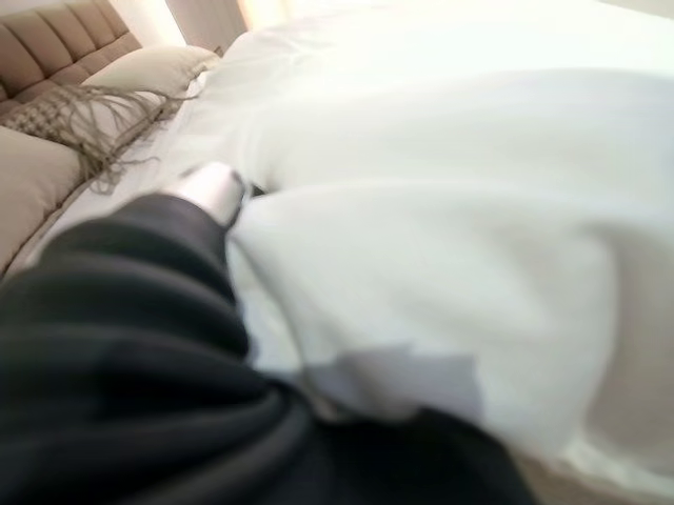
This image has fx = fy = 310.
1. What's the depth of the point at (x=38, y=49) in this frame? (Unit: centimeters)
103.3
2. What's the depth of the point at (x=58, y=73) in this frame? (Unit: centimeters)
109.2
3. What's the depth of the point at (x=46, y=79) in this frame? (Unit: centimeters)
104.8
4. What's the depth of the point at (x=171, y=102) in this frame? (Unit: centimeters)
101.0
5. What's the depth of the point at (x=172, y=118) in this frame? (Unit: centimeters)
94.2
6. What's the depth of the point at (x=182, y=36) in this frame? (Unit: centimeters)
223.7
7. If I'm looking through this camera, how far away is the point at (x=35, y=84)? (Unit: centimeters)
100.2
